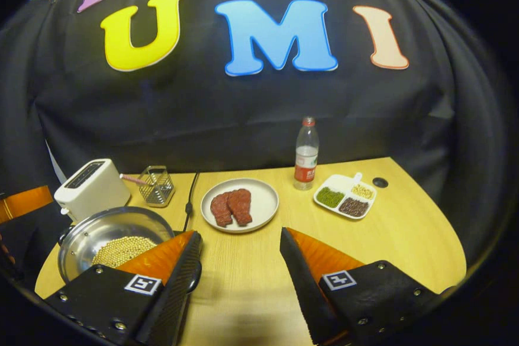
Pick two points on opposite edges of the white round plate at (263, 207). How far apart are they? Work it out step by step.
True span ≈ 21.0 cm
Edges: (202, 211), (278, 199)
Span in the image = √((278 - 202)² + (211 - 199)²) = 77 px
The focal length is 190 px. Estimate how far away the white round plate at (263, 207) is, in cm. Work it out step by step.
Distance = focal length × true span / span in the image = 190 × 21.0 / 77 = 51.8 cm
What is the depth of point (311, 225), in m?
0.405
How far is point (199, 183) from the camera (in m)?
0.632
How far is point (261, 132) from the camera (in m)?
0.608
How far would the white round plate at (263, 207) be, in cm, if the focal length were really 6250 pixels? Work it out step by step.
Distance = focal length × true span / span in the image = 6250 × 21.0 / 77 = 1704.5 cm
